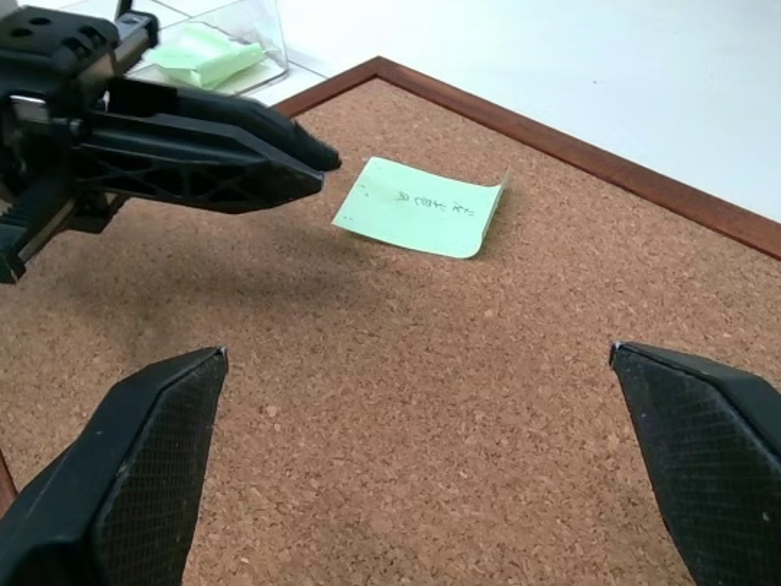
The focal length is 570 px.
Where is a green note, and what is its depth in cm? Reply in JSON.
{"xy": [401, 204], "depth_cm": 25.9}
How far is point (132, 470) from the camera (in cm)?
6.3
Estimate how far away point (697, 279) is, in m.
0.210
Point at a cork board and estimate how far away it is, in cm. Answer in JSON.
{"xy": [430, 492], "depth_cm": 16.5}
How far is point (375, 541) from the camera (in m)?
0.157
